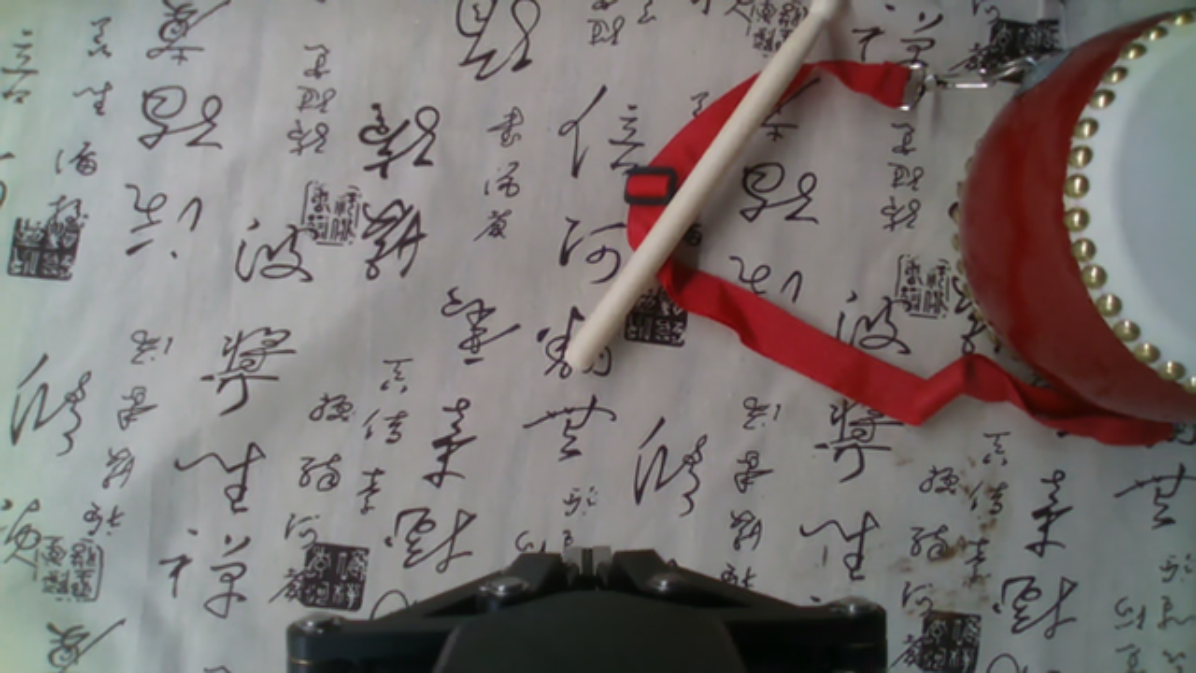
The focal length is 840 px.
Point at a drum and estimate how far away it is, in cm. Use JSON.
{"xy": [1073, 214], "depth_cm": 33.4}
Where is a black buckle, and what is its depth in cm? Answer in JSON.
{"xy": [638, 171], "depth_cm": 43.0}
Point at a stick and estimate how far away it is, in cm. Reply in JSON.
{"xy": [778, 73], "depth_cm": 41.4}
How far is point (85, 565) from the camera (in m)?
0.402
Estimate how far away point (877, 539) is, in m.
0.426
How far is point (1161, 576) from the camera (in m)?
0.432
